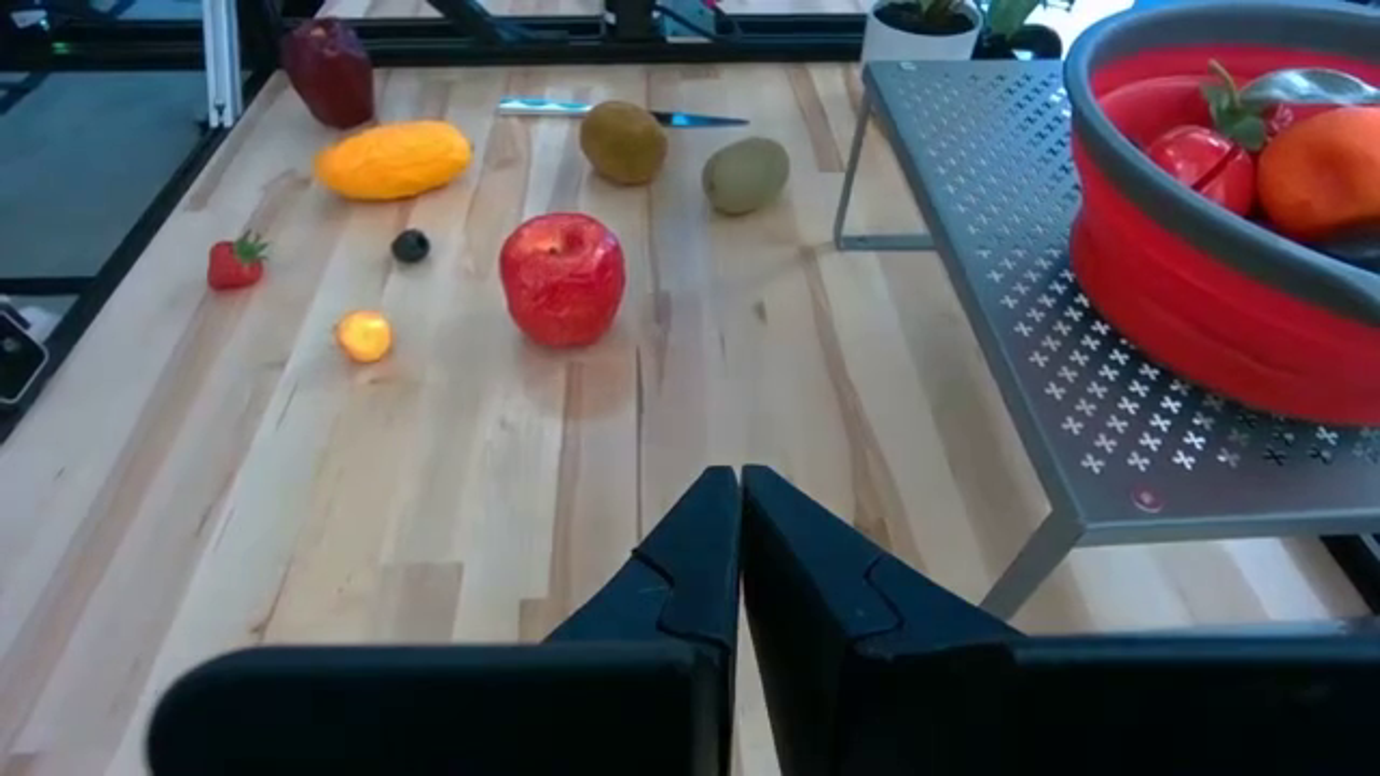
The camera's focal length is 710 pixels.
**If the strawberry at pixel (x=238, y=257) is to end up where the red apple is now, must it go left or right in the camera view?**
Right

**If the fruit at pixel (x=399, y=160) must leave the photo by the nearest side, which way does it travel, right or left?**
Left

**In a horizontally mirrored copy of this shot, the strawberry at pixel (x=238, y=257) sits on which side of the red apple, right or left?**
Right

